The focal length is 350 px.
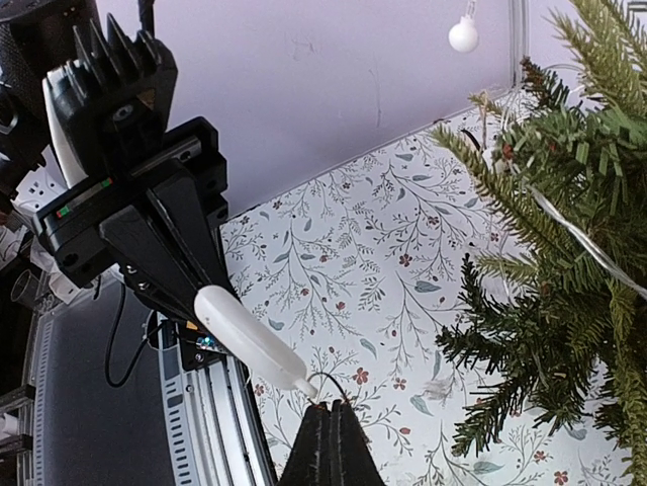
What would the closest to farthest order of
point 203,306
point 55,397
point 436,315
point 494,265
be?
point 203,306 < point 494,265 < point 436,315 < point 55,397

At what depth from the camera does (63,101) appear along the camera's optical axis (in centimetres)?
6.3

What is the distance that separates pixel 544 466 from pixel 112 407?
1.935 ft

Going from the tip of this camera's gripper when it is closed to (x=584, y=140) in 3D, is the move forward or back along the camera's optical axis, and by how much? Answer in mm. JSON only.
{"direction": "back", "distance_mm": 21}

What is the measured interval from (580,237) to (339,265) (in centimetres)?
40.0

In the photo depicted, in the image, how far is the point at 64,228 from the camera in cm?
11.5

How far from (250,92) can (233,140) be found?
0.091 metres

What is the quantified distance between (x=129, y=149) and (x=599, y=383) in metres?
0.446

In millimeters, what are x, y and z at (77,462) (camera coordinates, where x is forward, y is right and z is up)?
(382, -408, -363)

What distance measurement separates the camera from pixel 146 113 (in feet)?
0.293

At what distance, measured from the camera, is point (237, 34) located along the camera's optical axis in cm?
44.3

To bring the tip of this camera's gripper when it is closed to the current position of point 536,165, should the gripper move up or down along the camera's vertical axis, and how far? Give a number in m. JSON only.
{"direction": "up", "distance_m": 0.076}

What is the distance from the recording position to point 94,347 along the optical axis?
0.519 meters

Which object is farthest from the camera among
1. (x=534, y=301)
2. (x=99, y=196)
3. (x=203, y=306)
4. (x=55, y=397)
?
(x=55, y=397)

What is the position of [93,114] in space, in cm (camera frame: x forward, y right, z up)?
(7.0, -5.9, 3.2)

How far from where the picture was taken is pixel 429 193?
50.5cm

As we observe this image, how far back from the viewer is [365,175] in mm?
570

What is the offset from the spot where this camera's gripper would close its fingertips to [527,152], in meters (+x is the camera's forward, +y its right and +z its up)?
(-0.002, 0.061, 0.080)

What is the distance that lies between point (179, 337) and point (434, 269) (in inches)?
14.79

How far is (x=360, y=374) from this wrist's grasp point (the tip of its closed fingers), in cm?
30.1

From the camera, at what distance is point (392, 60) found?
0.552 metres

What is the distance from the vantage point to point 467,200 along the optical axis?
475 mm

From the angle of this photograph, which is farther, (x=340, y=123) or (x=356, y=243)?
(x=340, y=123)

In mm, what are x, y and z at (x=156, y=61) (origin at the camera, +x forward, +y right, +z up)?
(72, -43, 45)

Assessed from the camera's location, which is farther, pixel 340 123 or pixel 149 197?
pixel 340 123

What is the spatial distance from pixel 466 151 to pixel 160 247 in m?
0.128

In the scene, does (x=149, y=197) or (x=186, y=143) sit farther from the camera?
(x=186, y=143)
